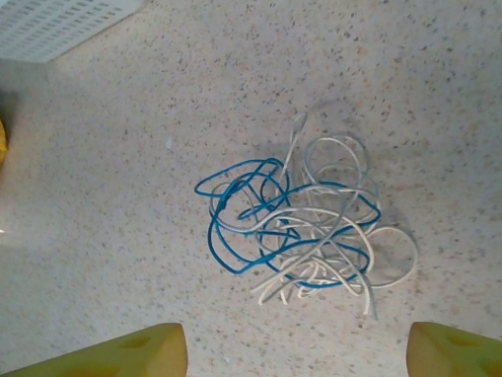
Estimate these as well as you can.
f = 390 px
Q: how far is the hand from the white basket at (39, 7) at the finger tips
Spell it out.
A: Fourteen inches
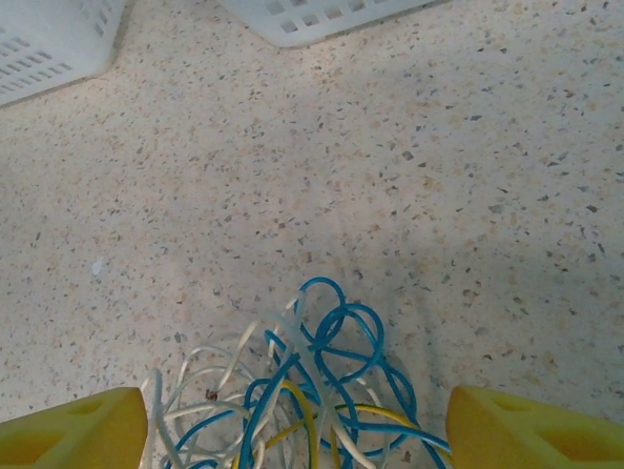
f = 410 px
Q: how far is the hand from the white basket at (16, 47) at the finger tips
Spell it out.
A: Eleven inches
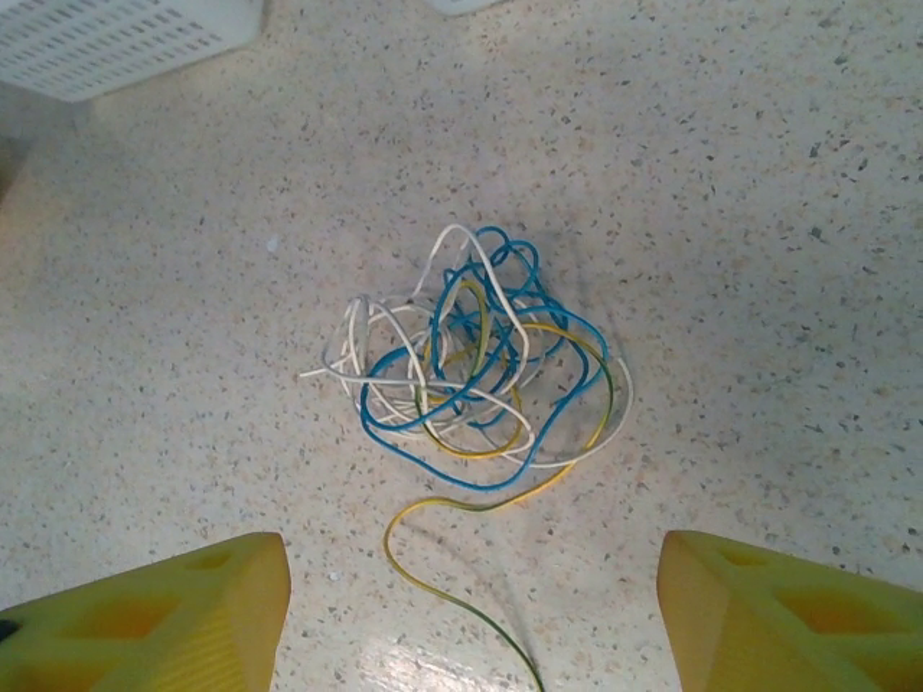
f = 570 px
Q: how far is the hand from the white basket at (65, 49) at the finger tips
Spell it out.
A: Sixteen inches
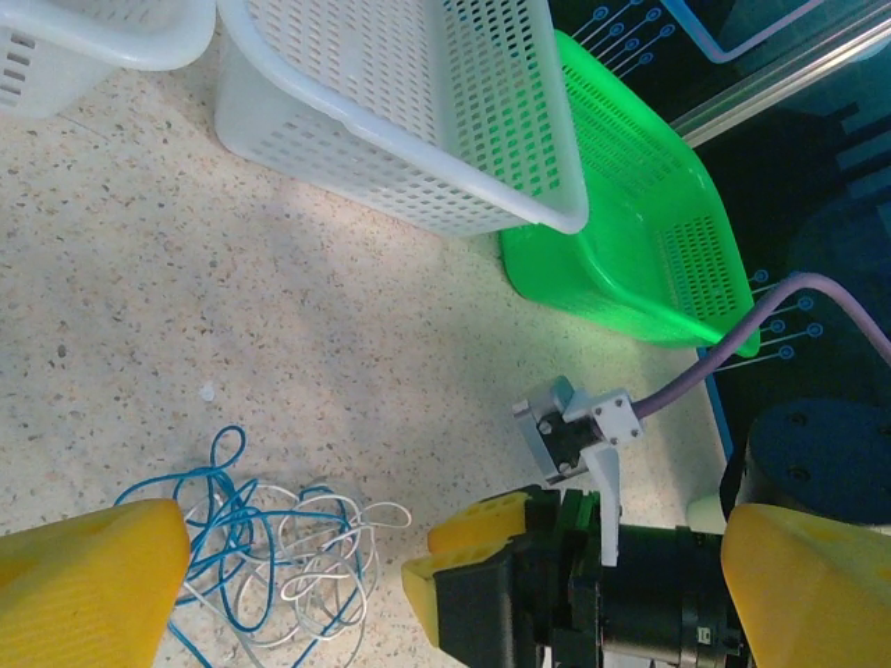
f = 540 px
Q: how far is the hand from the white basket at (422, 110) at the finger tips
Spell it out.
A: Seventeen inches
